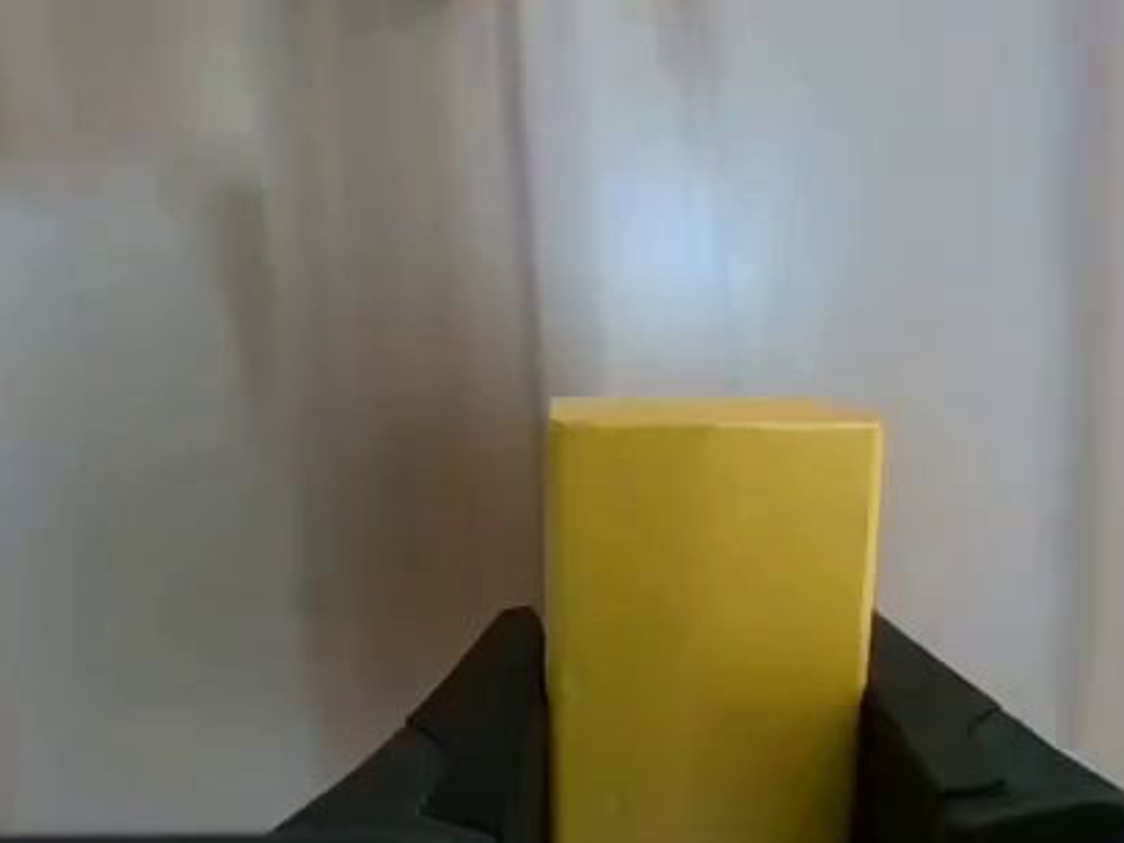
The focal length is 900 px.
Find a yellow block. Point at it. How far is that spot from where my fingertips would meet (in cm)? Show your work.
Where the fingertips would meet: pixel (647, 653), depth ≈ 10.9 cm
Yellow block: pixel (709, 491), depth ≈ 7.7 cm
Ahead = object depth − fingertip depth = 7.7 − 10.9 = -3.2 cm
Right of the fingertips ≈ 0.2 cm
Down from the fingertips ≈ -1.9 cm
Distance = √(ahead² + right² + down²) = √((-3.2)² + 0.2² + (-1.9)²) = 3.7 cm
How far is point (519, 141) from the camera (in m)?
0.119
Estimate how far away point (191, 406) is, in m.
0.120
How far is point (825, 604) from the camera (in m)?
0.078
